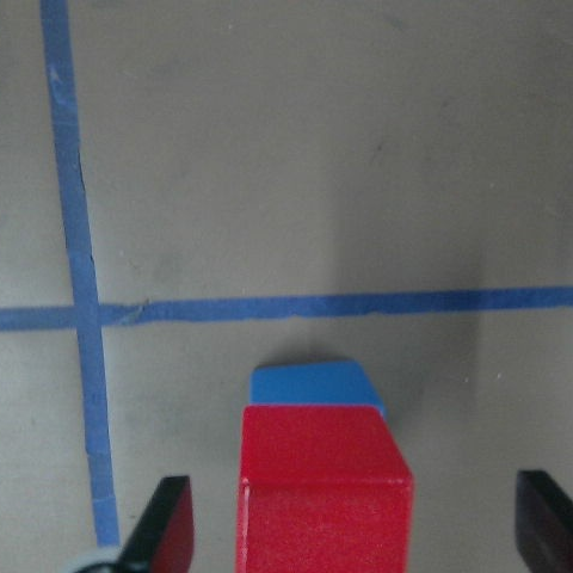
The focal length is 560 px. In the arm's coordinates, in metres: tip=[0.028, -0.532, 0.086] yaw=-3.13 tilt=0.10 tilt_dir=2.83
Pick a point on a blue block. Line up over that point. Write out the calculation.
Blue block: pixel (326, 382)
Where the gripper would land: (350, 486)
Gap right in the picture ≈ 0.001 m
Gap up in the picture ≈ 0.010 m
Picture right, in the arm's axes = (cos(yaw), sin(yaw)) = (cos(-3.13), sin(-3.13)) = (-1.000, -0.012)
Picture up, in the arm's axes = (-sin(yaw), cos(yaw)) = (0.012, -1.000)
Move = gap right · picture right + gap up · picture up = 0.001 · (-1.000, -0.012) + 0.010 · (0.012, -1.000) = (-0.001, -0.010) m
Target = tip + move = (0.028, -0.532) + (-0.001, -0.010) = (0.027, -0.542) m
Distance to move = √((-0.001)² + (-0.010)²) = 0.010 m
Lined up before the move (within 0.02 m)? 0.010 < 0.02, so yes
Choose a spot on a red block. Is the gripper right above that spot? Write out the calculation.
Red block: pixel (326, 478)
Where the gripper would land: (350, 486)
Gap right in the picture ≈ -0.008 m
Gap up in the picture ≈ 0.007 m
Picture right, in the arm's axes = (cos(yaw), sin(yaw)) = (cos(-3.13), sin(-3.13)) = (-1.000, -0.012)
Picture up, in the arm's axes = (-sin(yaw), cos(yaw)) = (0.012, -1.000)
Move = gap right · picture right + gap up · picture up = -0.008 · (-1.000, -0.012) + 0.007 · (0.012, -1.000) = (0.008, -0.007) m
Target = tip + move = (0.028, -0.532) + (0.008, -0.007) = (0.036, -0.539) m
Distance to move = √(0.008² + (-0.007)²) = 0.011 m
Lined up (within 0.02 m)? 0.011 < 0.02, so yes
